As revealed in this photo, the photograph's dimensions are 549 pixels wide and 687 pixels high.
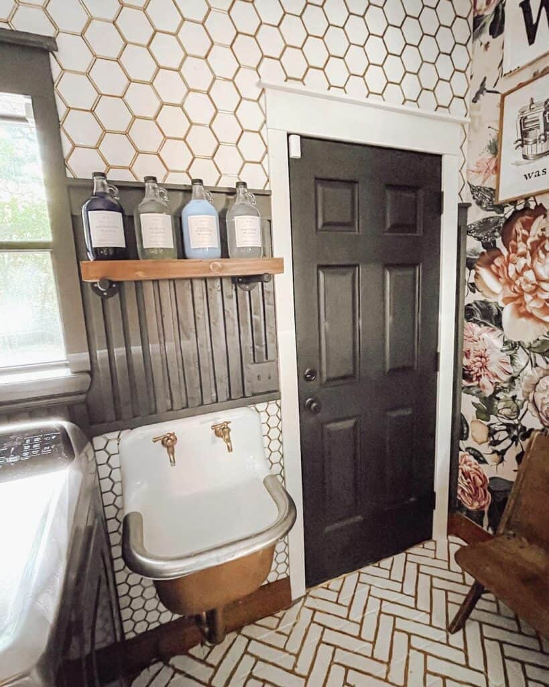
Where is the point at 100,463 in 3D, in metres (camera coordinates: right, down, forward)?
(-0.61, 0.42, 1.26)

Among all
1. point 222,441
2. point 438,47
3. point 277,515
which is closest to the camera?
point 277,515

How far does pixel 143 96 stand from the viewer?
1180mm

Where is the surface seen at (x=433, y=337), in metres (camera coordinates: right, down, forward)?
(0.81, -0.03, 1.84)

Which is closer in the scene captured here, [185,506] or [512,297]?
[185,506]

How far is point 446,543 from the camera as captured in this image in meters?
2.00

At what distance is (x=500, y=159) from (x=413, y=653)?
2.11m

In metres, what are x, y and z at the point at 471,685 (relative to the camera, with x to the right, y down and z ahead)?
(0.71, 1.23, 1.30)

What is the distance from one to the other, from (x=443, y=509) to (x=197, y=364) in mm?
1623

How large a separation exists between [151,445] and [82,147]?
99 cm

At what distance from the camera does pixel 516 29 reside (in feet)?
4.91

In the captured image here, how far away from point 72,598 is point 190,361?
2.69 ft

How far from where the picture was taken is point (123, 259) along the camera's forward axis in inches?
42.3

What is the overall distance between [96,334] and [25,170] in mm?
562

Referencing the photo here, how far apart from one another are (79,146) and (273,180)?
0.66 m

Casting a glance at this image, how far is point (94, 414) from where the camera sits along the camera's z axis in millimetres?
1232

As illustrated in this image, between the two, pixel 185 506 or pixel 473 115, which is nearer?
pixel 185 506

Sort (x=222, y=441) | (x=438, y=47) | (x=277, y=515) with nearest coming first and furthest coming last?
(x=277, y=515)
(x=222, y=441)
(x=438, y=47)

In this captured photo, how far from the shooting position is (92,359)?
122cm

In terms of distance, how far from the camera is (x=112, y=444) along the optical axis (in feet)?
4.17

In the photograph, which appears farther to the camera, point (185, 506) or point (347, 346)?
point (347, 346)

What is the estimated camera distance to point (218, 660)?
4.76ft

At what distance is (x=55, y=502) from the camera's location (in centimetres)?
75
